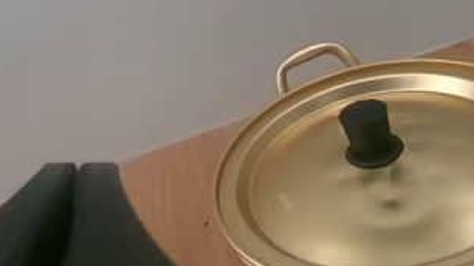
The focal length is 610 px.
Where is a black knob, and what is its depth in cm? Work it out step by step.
Pixel: (375, 147)
Edge pixels: (365, 101), (377, 168)
Span in pixels = sqrt((377 - 365)**2 + (168 - 101)**2) = 68 px
Physical span ~ 3.2 cm
Depth = focal length * physical span / span in pixels = 610 * 3.2 / 68 = 28.7 cm
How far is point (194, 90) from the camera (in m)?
0.513
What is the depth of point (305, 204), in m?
0.288
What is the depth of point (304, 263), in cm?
25.8
